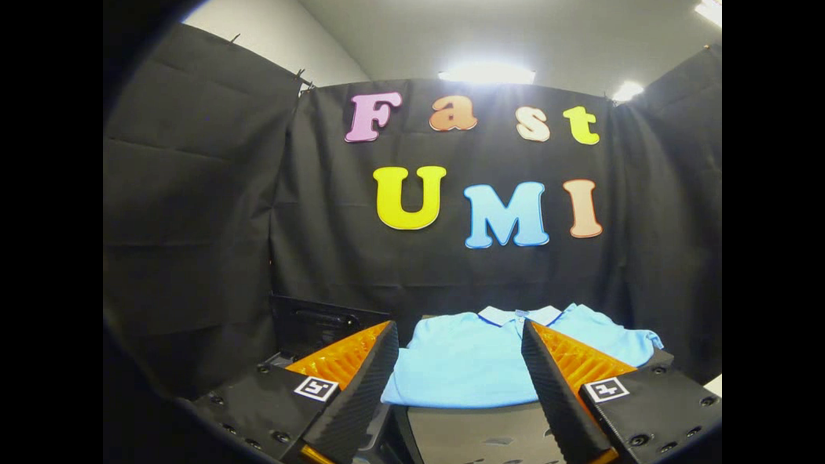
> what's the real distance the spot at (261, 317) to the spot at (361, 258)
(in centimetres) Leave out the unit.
56.2
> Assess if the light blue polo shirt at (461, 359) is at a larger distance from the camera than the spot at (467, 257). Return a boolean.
false
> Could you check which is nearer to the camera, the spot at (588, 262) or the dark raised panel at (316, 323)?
dark raised panel at (316, 323)
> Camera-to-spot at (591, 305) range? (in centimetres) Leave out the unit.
88.6
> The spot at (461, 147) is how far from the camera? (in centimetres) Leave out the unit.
109.0
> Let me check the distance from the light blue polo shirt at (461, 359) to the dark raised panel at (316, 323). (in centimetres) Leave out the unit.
40.0
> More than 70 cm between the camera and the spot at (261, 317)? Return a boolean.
true
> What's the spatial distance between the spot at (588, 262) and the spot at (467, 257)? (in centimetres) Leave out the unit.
53.3
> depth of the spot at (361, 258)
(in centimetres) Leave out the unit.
109.6
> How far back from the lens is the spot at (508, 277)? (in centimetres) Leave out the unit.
99.8
